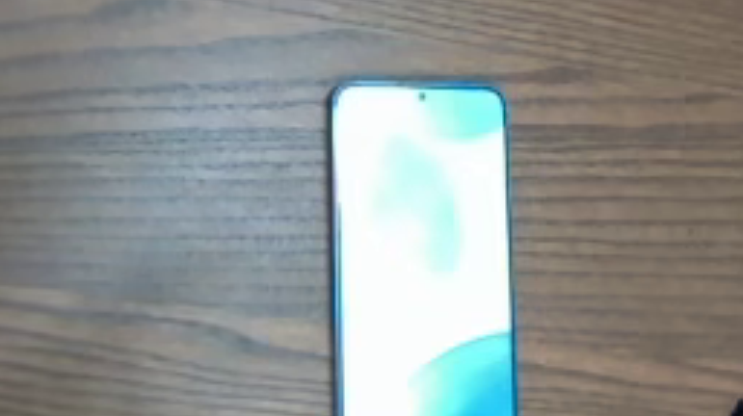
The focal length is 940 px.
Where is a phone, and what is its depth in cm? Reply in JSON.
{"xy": [426, 371], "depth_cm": 37.1}
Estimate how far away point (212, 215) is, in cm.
36.6
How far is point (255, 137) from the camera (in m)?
0.373
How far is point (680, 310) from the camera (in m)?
0.409
